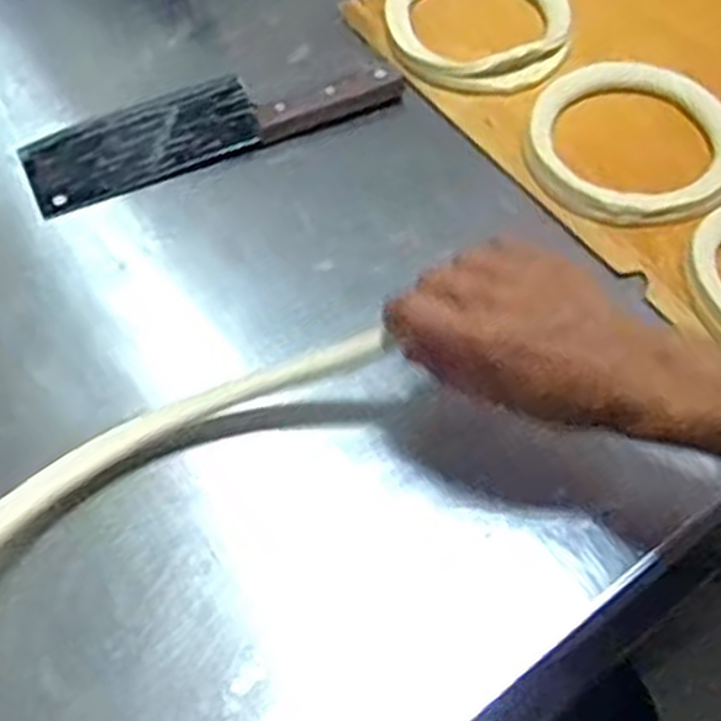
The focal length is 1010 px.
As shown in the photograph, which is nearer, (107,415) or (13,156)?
(107,415)

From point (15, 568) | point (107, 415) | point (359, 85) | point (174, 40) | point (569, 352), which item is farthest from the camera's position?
point (174, 40)

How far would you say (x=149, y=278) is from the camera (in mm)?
712

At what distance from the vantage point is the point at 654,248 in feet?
2.234

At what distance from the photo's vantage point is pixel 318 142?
775mm

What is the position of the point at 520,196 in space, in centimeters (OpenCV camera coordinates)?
(11.6, -11.9, 73.2)

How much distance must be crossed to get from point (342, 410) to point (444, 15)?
1.279 feet

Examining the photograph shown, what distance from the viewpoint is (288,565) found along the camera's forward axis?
593mm

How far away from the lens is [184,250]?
2.377 feet

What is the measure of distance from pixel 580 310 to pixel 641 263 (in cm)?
18.0

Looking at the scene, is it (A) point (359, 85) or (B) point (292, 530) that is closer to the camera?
(B) point (292, 530)

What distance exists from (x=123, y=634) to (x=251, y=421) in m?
0.152

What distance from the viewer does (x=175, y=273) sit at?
2.345 feet

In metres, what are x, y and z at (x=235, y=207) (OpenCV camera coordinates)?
(-0.091, -0.111, 0.743)

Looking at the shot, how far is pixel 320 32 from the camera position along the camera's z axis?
0.858 meters

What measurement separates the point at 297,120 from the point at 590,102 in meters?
0.227

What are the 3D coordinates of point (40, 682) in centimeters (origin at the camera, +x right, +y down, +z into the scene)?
(-17.3, 17.4, 54.1)

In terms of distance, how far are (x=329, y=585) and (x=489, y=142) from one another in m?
0.365

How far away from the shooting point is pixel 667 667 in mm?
1086

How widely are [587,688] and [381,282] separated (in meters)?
0.676

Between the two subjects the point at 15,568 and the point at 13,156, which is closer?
the point at 15,568

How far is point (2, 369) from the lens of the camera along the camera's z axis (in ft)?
2.239

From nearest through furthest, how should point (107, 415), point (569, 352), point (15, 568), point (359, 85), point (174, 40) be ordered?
point (569, 352) → point (15, 568) → point (107, 415) → point (359, 85) → point (174, 40)
